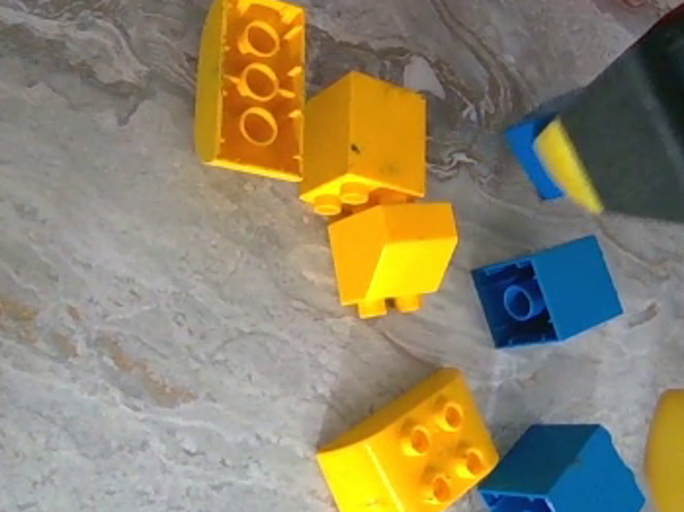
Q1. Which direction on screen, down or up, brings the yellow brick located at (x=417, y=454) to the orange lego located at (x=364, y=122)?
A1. up

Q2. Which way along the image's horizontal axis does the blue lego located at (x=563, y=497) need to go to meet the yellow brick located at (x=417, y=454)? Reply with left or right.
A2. left

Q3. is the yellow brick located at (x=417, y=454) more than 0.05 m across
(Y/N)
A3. N

